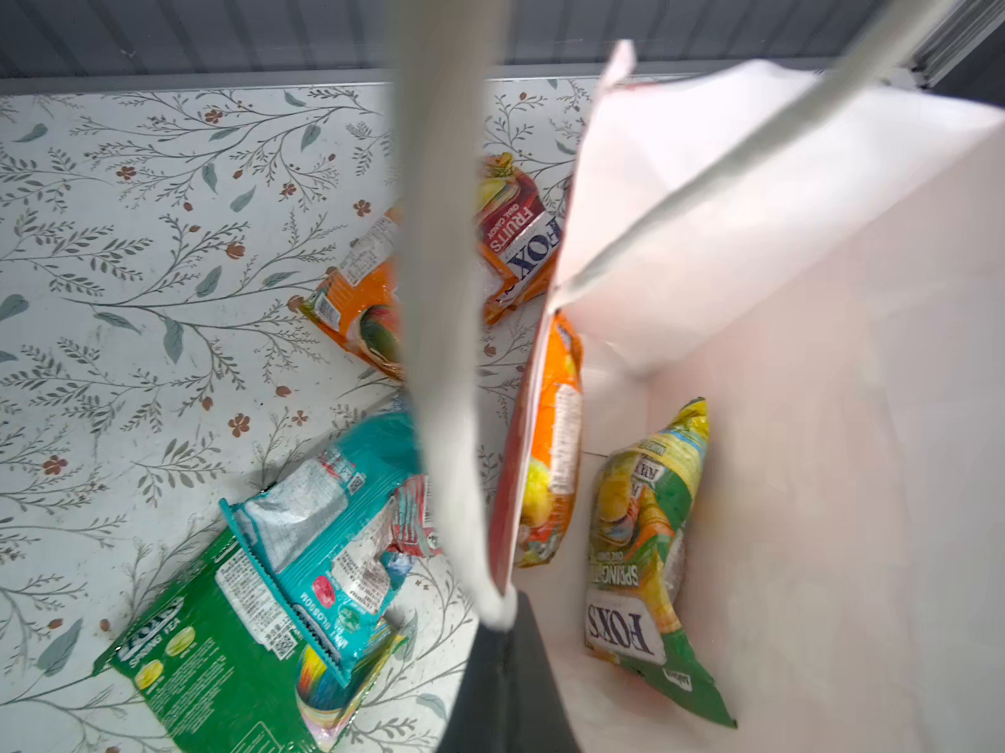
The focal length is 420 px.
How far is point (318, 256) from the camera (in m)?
0.386
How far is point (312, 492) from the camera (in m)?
0.297
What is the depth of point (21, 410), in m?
0.322
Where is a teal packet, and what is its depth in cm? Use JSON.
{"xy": [313, 529], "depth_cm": 28.1}
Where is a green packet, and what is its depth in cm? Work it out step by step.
Pixel: (222, 665)
Edge pixels: (155, 602), (346, 726)
Size in the image = √((346 − 155)² + (726 − 602)²) = 228 px
Real size ≈ 14.7 cm
Distance = focal length × real size / size in the image = 420 × 14.7 / 228 = 27.1 cm
